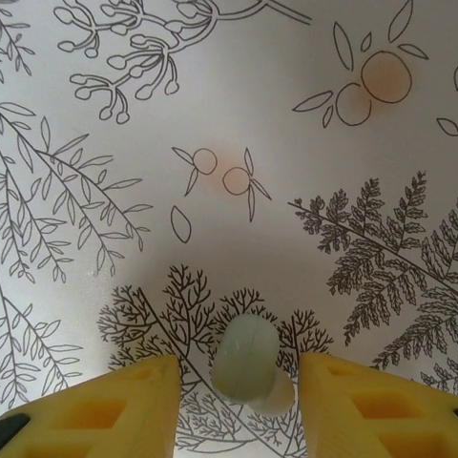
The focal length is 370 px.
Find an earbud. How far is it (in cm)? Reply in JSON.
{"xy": [247, 377], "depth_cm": 8.8}
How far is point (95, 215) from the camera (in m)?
0.092
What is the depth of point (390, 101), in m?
0.089
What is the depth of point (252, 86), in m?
0.088
